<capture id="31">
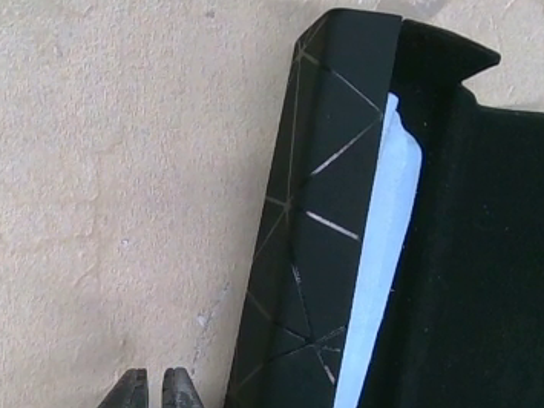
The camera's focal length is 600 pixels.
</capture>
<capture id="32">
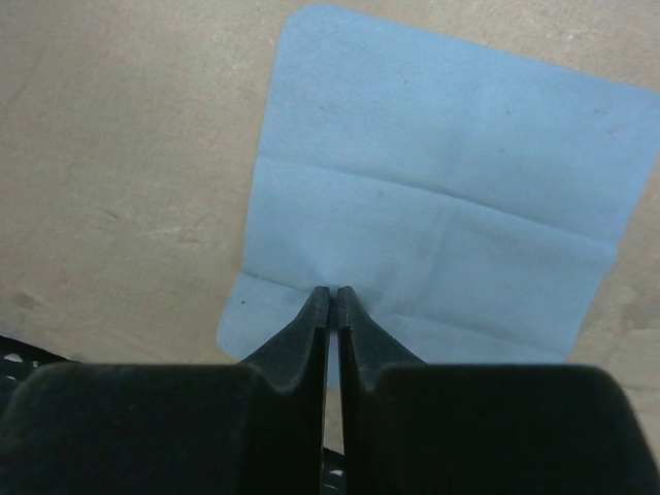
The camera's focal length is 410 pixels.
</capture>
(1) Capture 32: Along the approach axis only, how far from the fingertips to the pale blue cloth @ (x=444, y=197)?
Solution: Approx. 2.4 cm
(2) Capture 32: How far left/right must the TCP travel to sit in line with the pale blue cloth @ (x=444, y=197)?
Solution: Right: 3.9 cm
